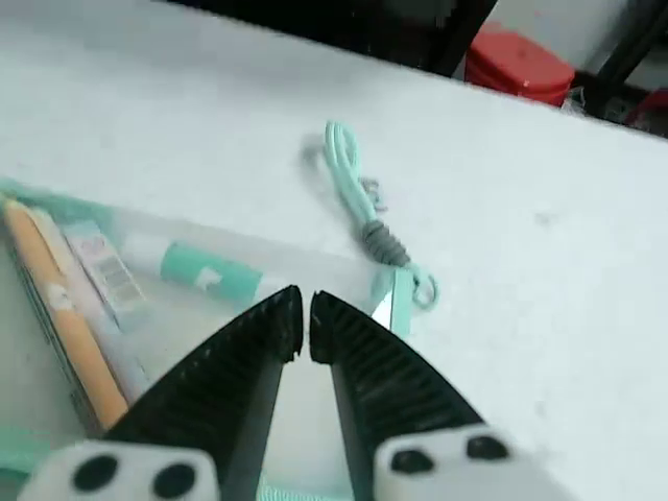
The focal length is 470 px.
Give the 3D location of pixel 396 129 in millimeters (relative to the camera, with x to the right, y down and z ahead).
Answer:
(46, -109, 423)

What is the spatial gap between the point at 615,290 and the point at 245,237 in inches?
10.19

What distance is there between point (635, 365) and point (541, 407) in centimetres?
8.0

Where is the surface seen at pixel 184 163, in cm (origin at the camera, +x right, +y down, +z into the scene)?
(-11.3, -6.2, 33.4)

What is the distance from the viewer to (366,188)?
0.35m

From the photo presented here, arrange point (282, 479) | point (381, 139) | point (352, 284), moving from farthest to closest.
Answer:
point (381, 139) → point (352, 284) → point (282, 479)

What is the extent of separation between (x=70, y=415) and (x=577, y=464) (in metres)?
0.24

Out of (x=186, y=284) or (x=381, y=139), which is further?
(x=381, y=139)

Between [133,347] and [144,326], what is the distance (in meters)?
0.01

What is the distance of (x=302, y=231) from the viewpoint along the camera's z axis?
1.021ft

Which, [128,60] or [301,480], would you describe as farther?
[128,60]

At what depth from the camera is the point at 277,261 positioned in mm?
289

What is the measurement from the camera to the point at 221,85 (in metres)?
0.42

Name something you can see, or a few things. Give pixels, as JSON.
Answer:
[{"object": "cord", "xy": [361, 198]}, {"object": "pencil", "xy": [52, 304]}]

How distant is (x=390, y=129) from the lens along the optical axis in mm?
421

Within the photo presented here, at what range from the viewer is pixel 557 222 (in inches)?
14.82

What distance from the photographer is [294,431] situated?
22.1 centimetres

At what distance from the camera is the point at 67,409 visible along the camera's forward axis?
0.685ft
